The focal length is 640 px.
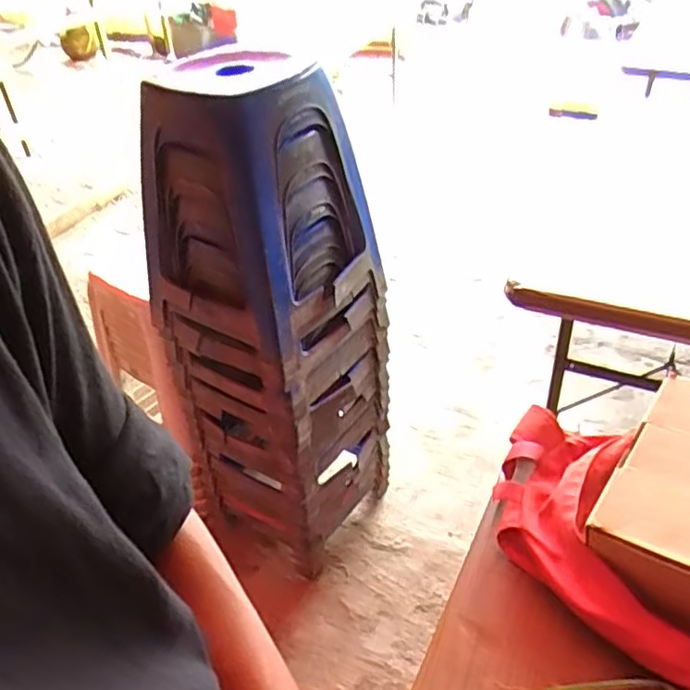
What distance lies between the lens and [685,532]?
2.023ft

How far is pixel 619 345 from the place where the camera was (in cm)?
203.2

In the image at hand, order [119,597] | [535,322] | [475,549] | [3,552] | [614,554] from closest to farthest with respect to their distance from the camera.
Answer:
[3,552]
[119,597]
[614,554]
[475,549]
[535,322]

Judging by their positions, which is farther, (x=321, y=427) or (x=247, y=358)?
(x=321, y=427)

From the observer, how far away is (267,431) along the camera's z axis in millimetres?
1229

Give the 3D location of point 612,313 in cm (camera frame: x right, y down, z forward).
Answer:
(45.2, -5.4, 107.3)

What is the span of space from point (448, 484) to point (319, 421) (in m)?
0.587

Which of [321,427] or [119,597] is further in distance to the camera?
[321,427]

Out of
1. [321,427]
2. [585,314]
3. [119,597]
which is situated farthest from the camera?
[321,427]

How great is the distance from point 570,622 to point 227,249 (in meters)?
0.722

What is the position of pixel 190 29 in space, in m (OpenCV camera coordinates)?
(-0.581, -1.191, 2.398)

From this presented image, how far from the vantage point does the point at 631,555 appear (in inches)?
24.49

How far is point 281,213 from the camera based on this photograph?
96.9cm

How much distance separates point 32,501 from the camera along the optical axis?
8.05 inches

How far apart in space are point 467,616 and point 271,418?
1.925ft

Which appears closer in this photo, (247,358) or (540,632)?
(540,632)

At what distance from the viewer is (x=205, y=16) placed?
2.356 meters

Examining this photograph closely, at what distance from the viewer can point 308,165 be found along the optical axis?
99.3cm

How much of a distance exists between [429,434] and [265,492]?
62.2 cm

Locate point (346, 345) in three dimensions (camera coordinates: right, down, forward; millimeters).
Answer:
(3, 1, 1198)

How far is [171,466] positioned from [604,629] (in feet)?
1.630

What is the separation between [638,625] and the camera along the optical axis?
61.8cm

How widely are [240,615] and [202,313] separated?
0.818 meters
